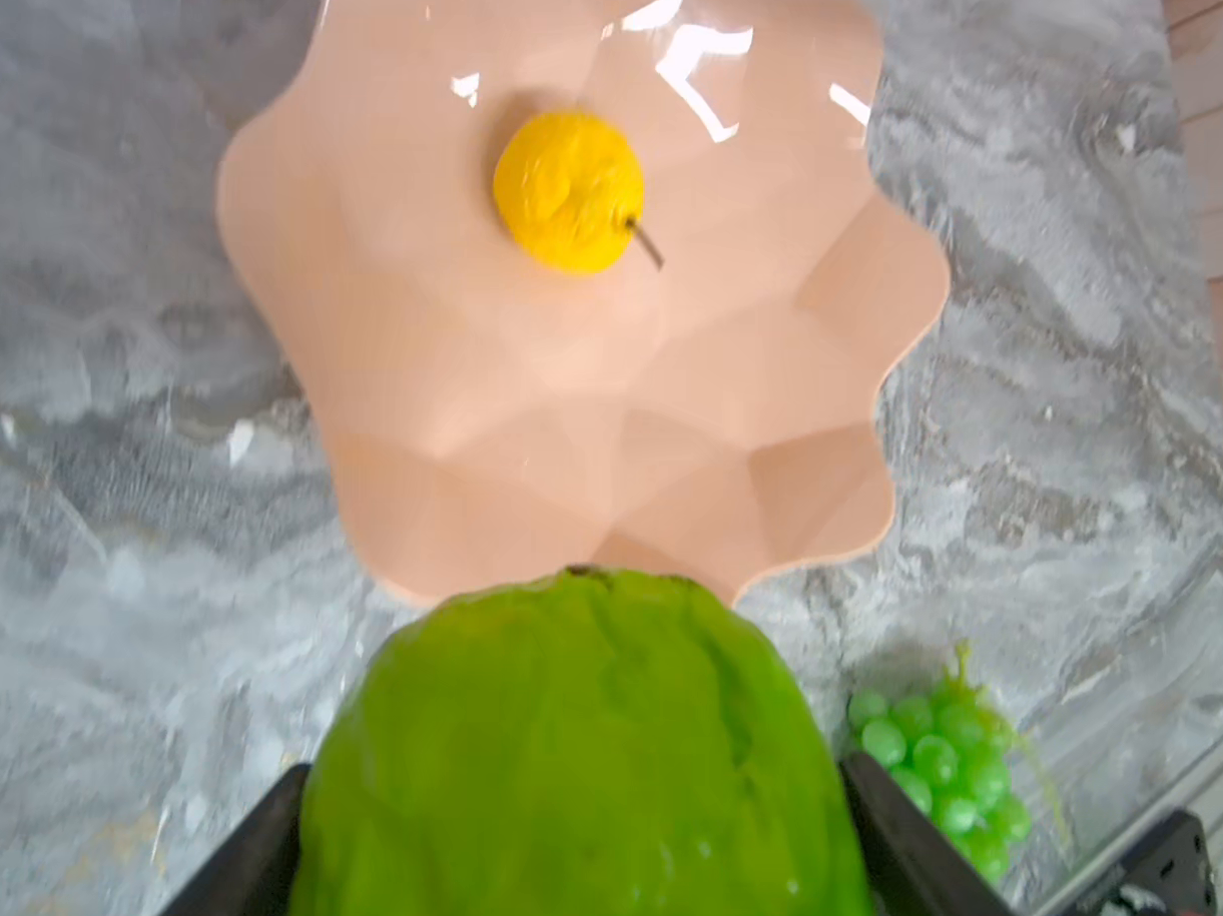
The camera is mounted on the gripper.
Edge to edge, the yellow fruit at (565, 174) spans 52 mm.
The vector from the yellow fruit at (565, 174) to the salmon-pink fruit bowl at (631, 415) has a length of 93 mm.
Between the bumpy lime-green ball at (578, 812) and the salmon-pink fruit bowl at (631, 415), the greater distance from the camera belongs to the salmon-pink fruit bowl.
